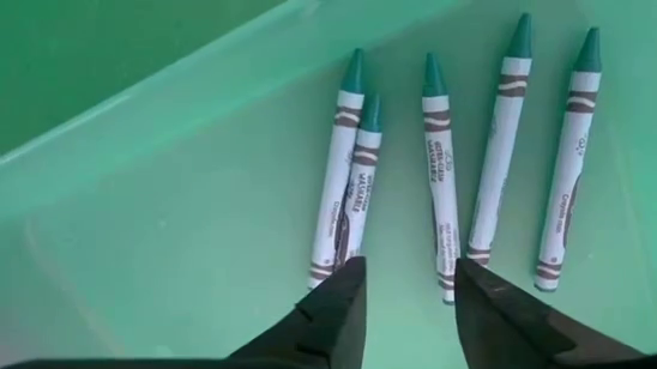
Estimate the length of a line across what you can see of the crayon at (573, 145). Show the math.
Actual size ≈ 9.1 cm
Opposite edges: (547, 290), (595, 28)
Size in the image = √((595 − 547)² + (290 − 28)²) = 266 px
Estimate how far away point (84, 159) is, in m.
0.153
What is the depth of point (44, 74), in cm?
14.2
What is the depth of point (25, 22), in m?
0.136
